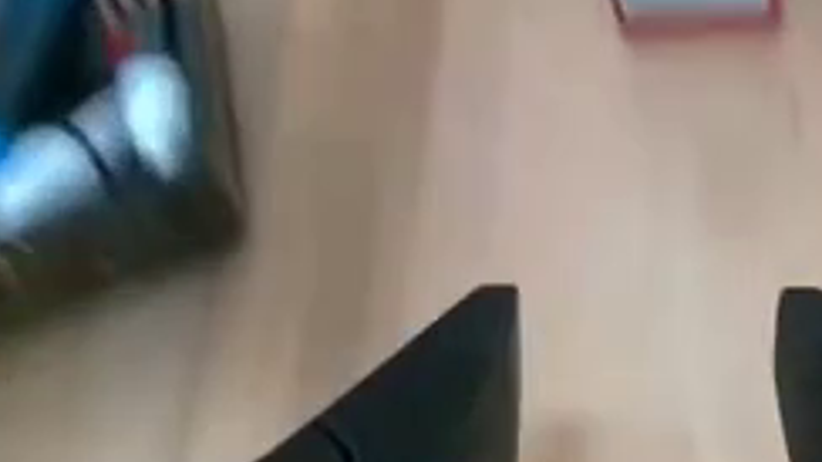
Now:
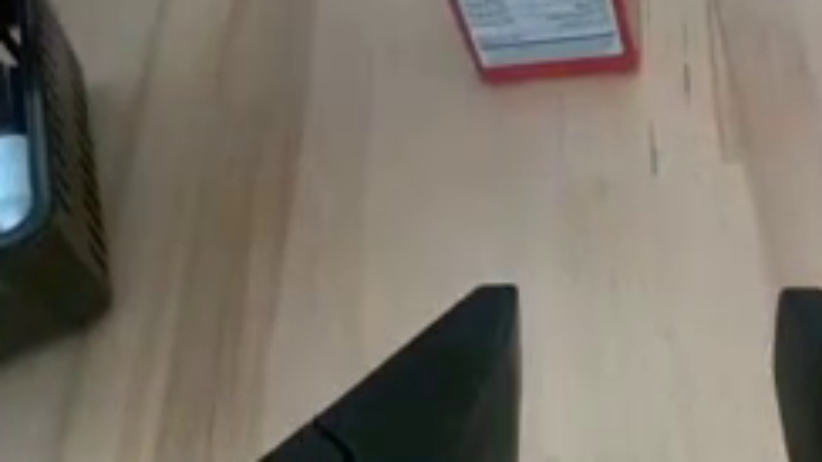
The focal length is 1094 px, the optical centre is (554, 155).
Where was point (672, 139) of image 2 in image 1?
[814, 97]
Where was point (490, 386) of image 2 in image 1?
on the gripper
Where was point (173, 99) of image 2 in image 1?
[306, 31]
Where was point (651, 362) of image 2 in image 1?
hidden
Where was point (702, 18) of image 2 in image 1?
out of view
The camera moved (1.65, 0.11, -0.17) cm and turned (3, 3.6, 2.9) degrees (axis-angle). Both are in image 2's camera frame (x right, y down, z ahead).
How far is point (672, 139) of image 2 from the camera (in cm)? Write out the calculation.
In image 1: (814, 97)
Lens distortion: small
With the camera's turn undone = (814, 97) rotated by (-3, -3.6, -2.9) degrees = (740, 144)
Shift in x = 740 - 672 = 68 px
Pixels from centre = 740 - 554 = 186 px
Depth = (focal length * move right - pixels from centre * move ahead) / shift = (1094 * 1.65 - 186 * (-0.17)) / 68 = (1805.1 - (-31.62)) / 68 = 1836.72 / 68 = 27.0 cm
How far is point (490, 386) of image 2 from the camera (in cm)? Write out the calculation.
In image 1: it moves with the camera, so can't triangulate
Depth by eye: about 8.4 cm
